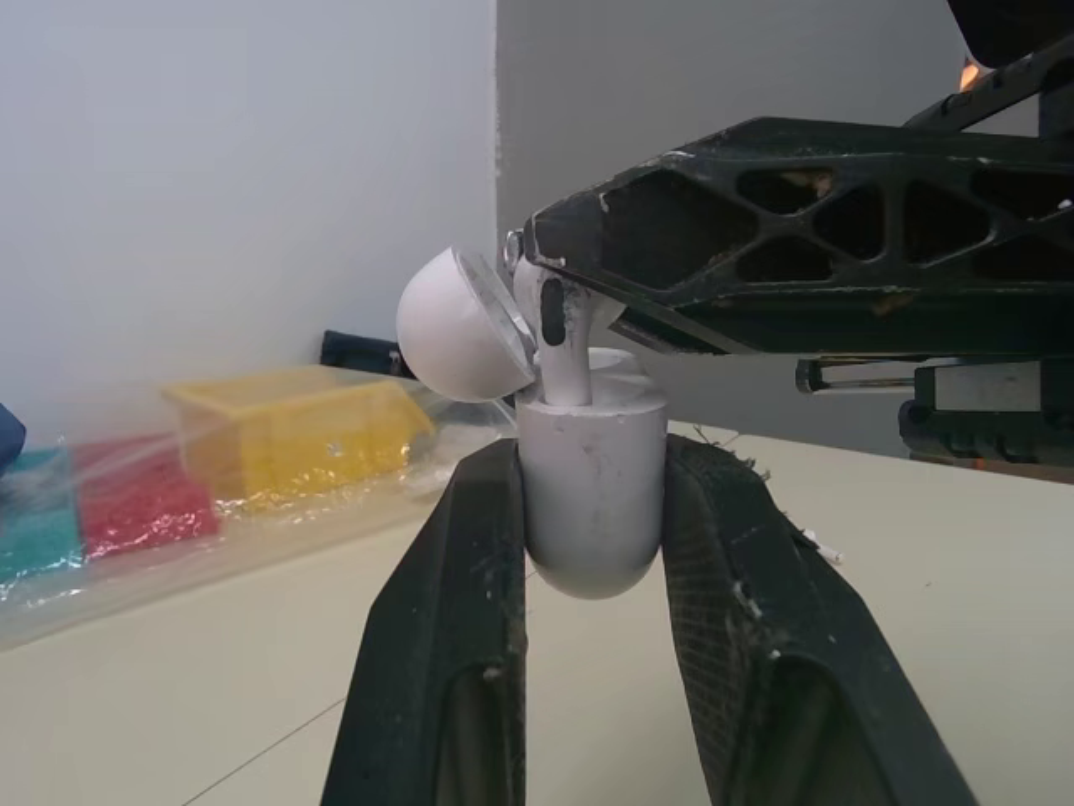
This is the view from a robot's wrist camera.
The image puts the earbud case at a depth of 8.1 centimeters.
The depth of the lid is 8.0 centimeters.
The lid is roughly 1.6 centimeters across.
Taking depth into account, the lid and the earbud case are 2.7 centimeters apart.
